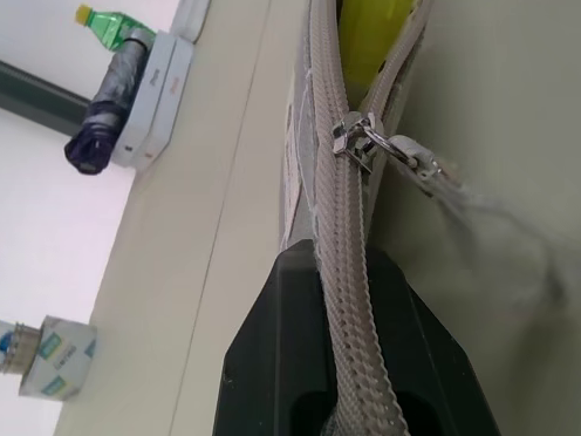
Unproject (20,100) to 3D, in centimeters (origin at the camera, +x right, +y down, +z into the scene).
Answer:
(-51.2, -22.4, 86.4)

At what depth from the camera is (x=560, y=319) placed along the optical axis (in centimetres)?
9.6

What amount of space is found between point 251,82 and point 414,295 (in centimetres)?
33.0

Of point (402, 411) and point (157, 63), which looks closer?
point (402, 411)

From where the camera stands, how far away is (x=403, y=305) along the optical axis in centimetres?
6.7

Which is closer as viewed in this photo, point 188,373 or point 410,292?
point 410,292

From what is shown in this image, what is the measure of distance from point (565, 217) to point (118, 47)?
68.8 centimetres

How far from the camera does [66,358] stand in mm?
507

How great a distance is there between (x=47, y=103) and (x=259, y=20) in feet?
2.14

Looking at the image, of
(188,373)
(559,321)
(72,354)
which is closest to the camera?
(559,321)

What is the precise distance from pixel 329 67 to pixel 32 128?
1.00 metres

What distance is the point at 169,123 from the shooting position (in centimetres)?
56.8

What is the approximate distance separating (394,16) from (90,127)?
521 mm

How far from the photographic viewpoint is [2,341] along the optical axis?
49.2cm

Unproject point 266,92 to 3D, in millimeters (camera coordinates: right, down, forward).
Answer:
(-18, -91, 335)

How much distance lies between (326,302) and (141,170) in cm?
60.2

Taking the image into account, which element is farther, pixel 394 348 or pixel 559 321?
pixel 559 321

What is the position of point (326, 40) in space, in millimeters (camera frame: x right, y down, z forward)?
(7, -36, 94)

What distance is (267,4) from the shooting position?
0.40m

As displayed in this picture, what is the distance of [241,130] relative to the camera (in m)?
0.35

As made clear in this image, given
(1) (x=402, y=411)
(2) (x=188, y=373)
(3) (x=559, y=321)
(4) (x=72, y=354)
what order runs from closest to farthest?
(1) (x=402, y=411) < (3) (x=559, y=321) < (2) (x=188, y=373) < (4) (x=72, y=354)

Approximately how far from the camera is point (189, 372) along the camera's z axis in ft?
0.92

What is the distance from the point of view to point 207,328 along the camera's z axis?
0.28 meters
